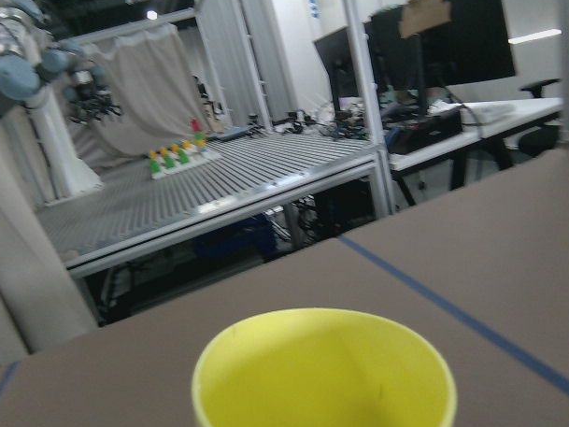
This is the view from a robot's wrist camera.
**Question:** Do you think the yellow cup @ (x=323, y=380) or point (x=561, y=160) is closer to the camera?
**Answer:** The yellow cup @ (x=323, y=380) is nearer.

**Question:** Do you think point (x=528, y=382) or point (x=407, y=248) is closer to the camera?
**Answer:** Point (x=528, y=382) is closer to the camera.

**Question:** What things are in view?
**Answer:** A yellow cup-like object, a brown surface with blue lines, a slatted metal table, a robot arm, monitors, a desk and grey curtains.

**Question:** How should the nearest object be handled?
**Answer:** Grip it gently around its sides so that it isn't squashed or knocked over.

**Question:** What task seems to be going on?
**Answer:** Possibly picking up or moving an object in a robotics lab.

